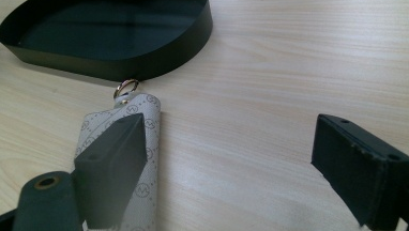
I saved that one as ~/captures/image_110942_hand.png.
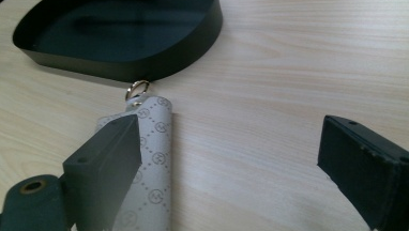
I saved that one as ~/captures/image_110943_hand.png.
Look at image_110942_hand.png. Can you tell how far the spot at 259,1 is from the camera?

~269 mm

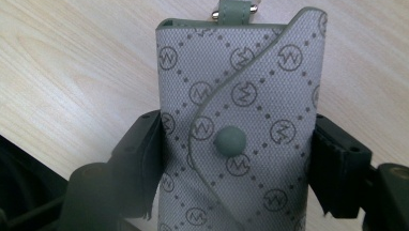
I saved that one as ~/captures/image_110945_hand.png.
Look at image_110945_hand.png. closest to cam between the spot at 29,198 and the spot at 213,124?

The spot at 213,124

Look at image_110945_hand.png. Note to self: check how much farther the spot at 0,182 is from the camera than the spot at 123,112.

~98 mm

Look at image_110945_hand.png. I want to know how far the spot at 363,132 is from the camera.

~146 mm

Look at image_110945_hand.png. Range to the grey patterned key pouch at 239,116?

~72 mm

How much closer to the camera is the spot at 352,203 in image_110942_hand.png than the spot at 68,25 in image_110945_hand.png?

69 mm

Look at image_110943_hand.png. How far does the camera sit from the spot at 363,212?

~72 mm

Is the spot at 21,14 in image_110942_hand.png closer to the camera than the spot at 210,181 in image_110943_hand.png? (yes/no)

No

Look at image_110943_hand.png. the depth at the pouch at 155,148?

~157 mm

